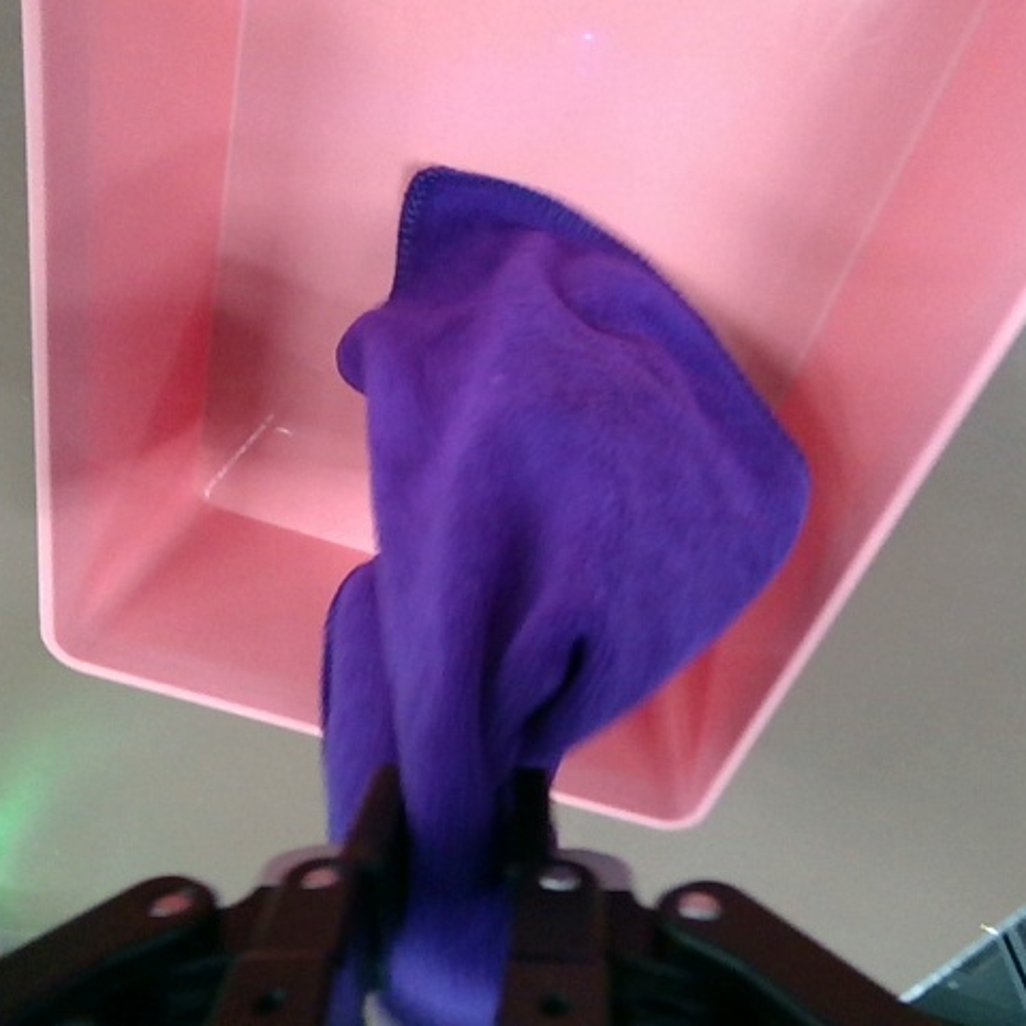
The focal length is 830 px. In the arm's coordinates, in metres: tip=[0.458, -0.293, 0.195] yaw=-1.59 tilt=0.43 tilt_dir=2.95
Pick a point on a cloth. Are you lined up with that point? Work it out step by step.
Cloth: pixel (591, 492)
Where the gripper would land: (468, 817)
Offset right in the image ≈ 0.023 m
Offset up in the image ≈ 0.050 m
Image right, in the arm's axes = (cos(yaw), sin(yaw)) = (cos(-1.59), sin(-1.59)) = (-0.019, -1.000)
Image up, in the arm's axes = (-sin(yaw), cos(yaw)) = (1.000, -0.019)
Move = offset right × image right + offset up × image up = 0.023 × (-0.019, -1.000) + 0.050 × (1.000, -0.019) = (0.050, -0.024) m
New position = tip + move = (0.458, -0.293) + (0.050, -0.024) = (0.508, -0.317) m
Distance to move = √(0.050² + (-0.024)²) = 0.055 m
Lined up (within 0.02 m)? 0.055 ≥ 0.02, so no
